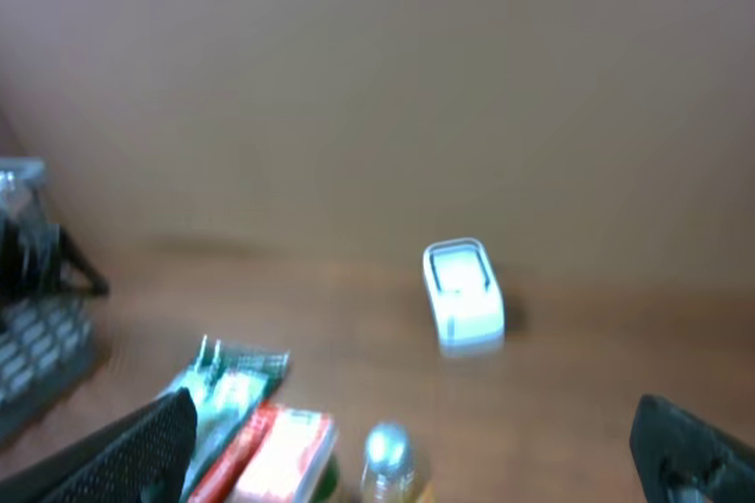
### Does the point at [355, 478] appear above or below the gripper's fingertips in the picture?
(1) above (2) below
2

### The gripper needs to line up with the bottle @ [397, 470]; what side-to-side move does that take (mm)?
Left by 11mm

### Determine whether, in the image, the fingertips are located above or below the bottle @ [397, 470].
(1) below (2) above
2

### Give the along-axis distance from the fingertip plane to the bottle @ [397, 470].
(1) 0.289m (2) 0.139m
2

